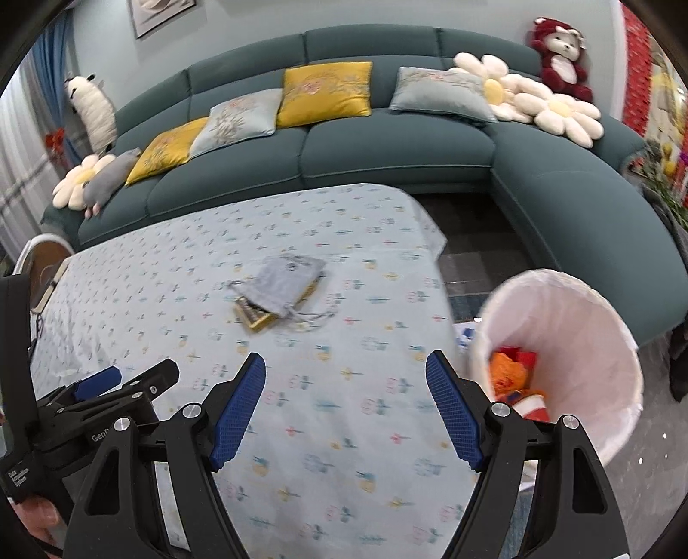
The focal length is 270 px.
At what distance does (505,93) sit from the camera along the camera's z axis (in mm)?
910

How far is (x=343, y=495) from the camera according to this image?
0.580 ft

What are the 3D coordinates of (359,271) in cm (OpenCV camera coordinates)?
(1.8, -2.2, 33.8)

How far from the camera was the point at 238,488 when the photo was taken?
0.182 meters

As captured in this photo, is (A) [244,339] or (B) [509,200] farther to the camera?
(B) [509,200]

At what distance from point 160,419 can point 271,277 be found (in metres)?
0.230

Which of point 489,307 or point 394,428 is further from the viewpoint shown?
point 489,307

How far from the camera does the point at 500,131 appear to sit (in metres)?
0.781

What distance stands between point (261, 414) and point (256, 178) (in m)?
0.812

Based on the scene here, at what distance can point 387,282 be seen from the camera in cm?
32.1

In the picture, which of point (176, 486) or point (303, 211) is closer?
point (176, 486)

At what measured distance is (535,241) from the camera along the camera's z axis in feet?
1.899

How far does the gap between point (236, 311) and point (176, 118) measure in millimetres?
1517

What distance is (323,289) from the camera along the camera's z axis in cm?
32.7

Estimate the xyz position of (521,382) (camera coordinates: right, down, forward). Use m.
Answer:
(0.263, 0.139, 0.318)

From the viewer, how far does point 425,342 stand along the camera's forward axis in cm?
26.3

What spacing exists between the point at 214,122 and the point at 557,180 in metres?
1.320

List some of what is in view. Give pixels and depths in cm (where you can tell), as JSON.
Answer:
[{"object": "red plush bear", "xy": [559, 56]}, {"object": "packet", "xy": [256, 316], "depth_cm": 29.8}, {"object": "white-lined bin", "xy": [559, 357], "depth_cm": 30.8}, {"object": "dark green corner sofa", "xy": [387, 142], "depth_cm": 78.6}, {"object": "pouch", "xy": [286, 282], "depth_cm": 31.8}]
